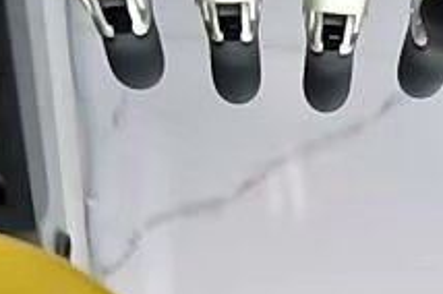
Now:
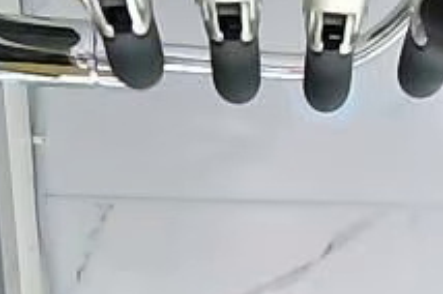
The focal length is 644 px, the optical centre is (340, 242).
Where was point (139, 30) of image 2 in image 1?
on the gripper
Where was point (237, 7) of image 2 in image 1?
on the gripper
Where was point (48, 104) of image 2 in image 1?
out of view
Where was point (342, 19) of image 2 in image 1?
on the gripper
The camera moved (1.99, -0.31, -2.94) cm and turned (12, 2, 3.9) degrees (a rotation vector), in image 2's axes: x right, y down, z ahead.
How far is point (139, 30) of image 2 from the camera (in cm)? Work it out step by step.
In image 1: it moves with the camera, so can't triangulate
Estimated depth ≈ 16.0 cm
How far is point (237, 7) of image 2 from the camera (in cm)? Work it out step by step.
In image 1: it moves with the camera, so can't triangulate
Estimated depth ≈ 15.8 cm
